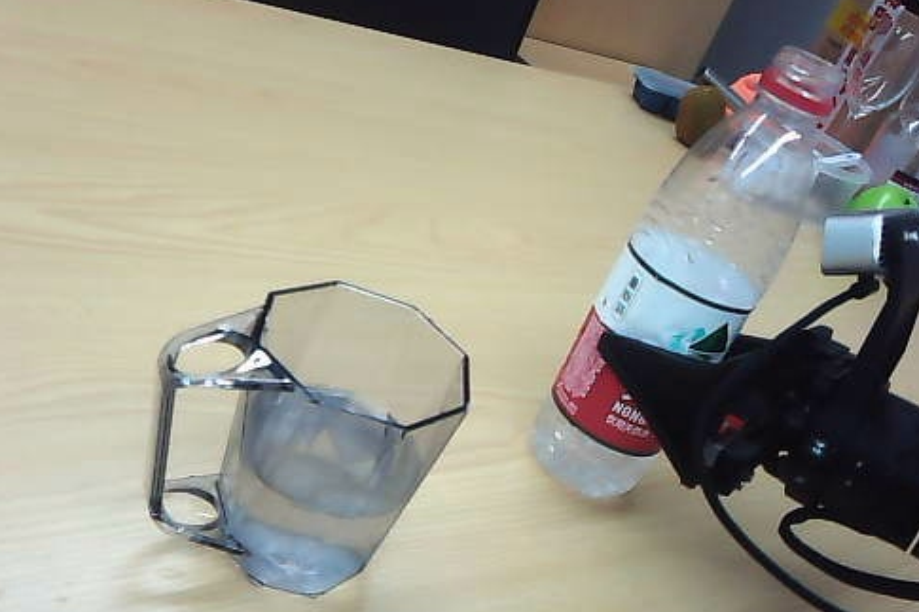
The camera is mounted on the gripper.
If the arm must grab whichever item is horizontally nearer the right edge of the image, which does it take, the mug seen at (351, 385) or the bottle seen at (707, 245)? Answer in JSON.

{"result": "the bottle"}

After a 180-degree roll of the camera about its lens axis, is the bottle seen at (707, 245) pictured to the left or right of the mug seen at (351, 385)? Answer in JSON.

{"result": "left"}

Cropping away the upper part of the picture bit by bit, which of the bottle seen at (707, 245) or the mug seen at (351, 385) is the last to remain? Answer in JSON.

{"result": "the mug"}

